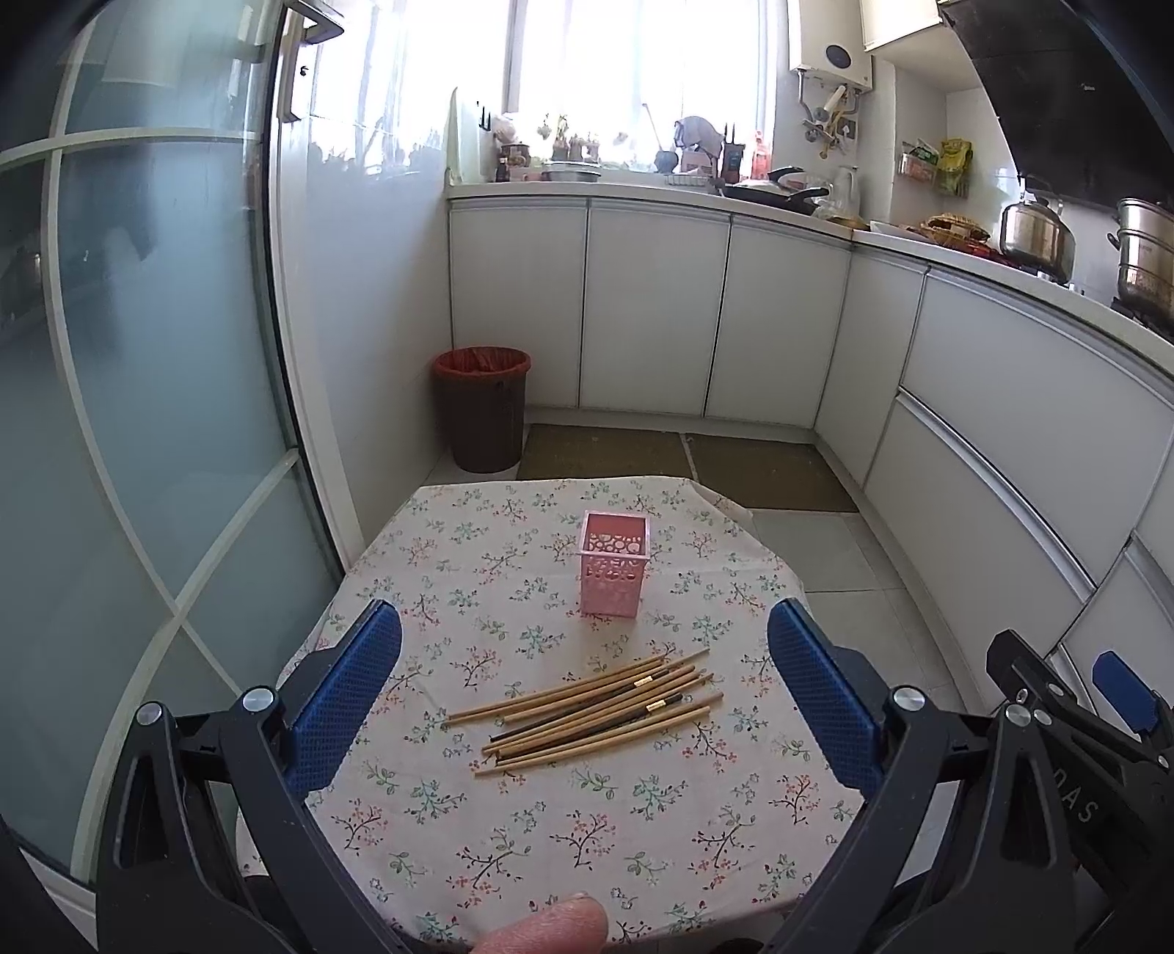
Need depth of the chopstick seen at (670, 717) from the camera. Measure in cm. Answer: The chopstick seen at (670, 717) lies at roughly 40.3 centimeters from the camera.
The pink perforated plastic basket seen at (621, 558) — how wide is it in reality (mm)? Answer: The pink perforated plastic basket seen at (621, 558) is roughly 68 millimeters across.
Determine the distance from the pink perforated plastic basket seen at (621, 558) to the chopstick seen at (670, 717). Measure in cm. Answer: The direct distance between the pink perforated plastic basket seen at (621, 558) and the chopstick seen at (670, 717) works out to 17.5 centimeters.
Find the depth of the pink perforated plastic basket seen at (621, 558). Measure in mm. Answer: The camera sees the pink perforated plastic basket seen at (621, 558) at a depth of 469 millimeters.
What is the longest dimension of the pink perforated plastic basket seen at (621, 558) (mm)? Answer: End to end, the pink perforated plastic basket seen at (621, 558) spans about 120 millimeters.
